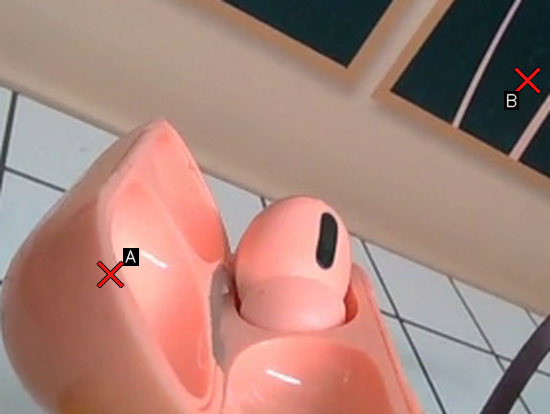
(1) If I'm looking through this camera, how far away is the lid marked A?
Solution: 6.3 cm
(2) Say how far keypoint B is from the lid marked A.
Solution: 64.9 cm
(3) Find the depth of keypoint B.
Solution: 66.1 cm
